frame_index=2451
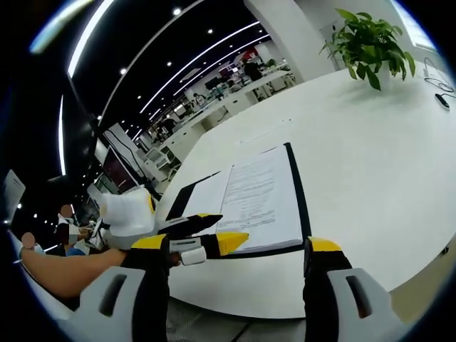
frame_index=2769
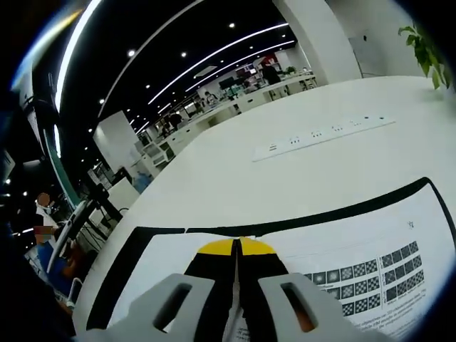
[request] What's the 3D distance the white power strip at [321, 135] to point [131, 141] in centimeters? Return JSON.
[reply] {"answer_cm": 500.3}
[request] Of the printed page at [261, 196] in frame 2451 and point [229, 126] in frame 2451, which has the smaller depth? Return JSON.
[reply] {"answer": "printed page at [261, 196] in frame 2451"}
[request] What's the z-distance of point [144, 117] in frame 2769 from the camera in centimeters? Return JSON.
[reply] {"answer_cm": 486.0}
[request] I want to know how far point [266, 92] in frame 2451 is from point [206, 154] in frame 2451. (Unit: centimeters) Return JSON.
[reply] {"answer_cm": 434.8}
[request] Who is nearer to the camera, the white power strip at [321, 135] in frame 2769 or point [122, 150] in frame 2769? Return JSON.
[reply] {"answer": "white power strip at [321, 135] in frame 2769"}
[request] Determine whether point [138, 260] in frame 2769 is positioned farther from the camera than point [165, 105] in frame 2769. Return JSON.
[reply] {"answer": false}
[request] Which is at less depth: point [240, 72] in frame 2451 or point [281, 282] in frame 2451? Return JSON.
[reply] {"answer": "point [281, 282] in frame 2451"}
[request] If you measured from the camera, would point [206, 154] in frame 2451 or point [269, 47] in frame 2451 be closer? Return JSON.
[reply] {"answer": "point [206, 154] in frame 2451"}
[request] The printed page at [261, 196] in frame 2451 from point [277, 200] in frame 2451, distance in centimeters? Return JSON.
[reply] {"answer_cm": 4.5}
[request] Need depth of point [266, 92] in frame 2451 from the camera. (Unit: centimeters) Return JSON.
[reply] {"answer_cm": 417.3}
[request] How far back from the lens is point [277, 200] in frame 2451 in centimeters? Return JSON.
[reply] {"answer_cm": 28.7}
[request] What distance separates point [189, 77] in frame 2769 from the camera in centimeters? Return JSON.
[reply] {"answer_cm": 492.3}
